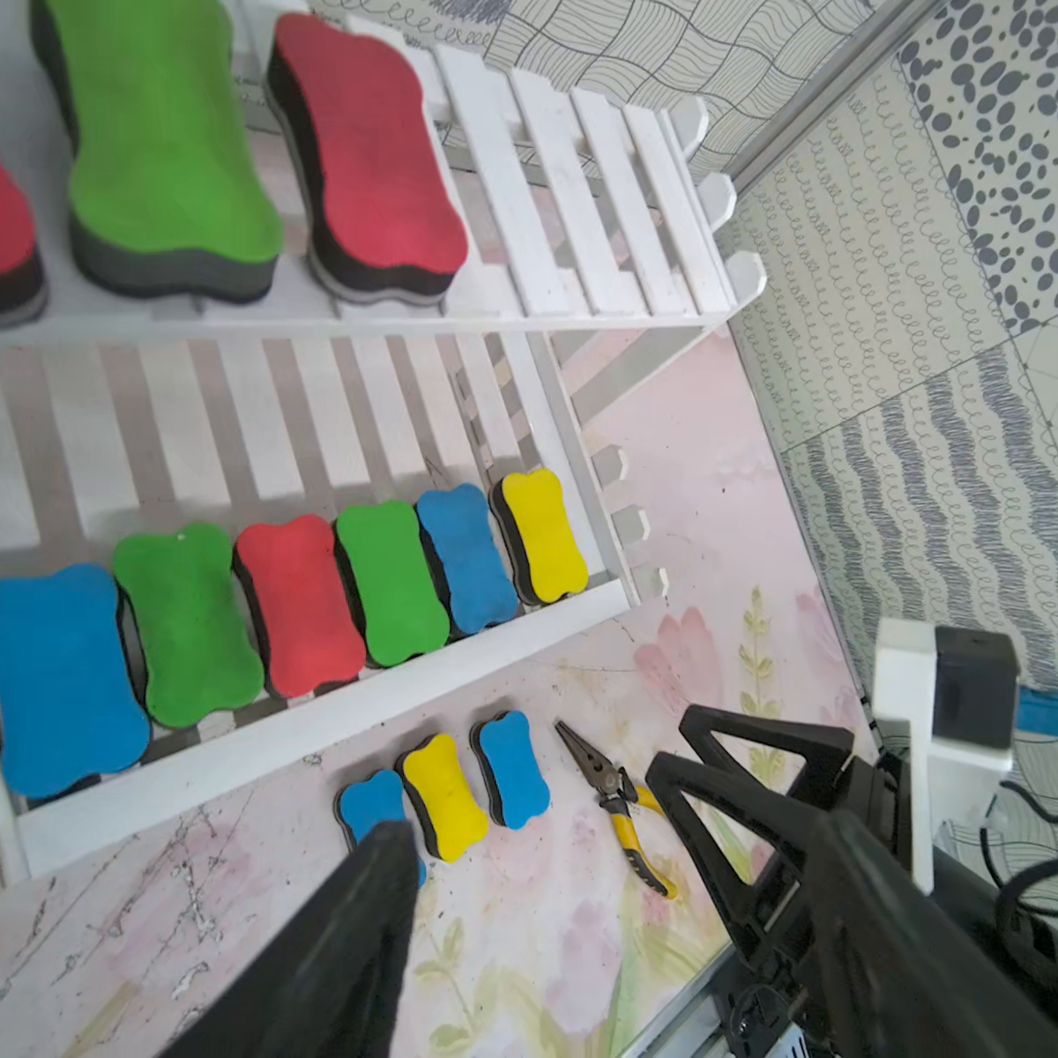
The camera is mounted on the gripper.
The camera's distance to the yellow eraser near (x=451, y=817) comes out to 15 in.
Between the blue eraser near (x=46, y=622) and the red eraser near (x=286, y=556), the one that lies farther from the camera is the red eraser.
Judging from the image, the red eraser near (x=286, y=556) is about 3 in long.
In the real scene, the red eraser near (x=286, y=556) and the blue eraser near (x=46, y=622) are separated by 3 in, point to point.
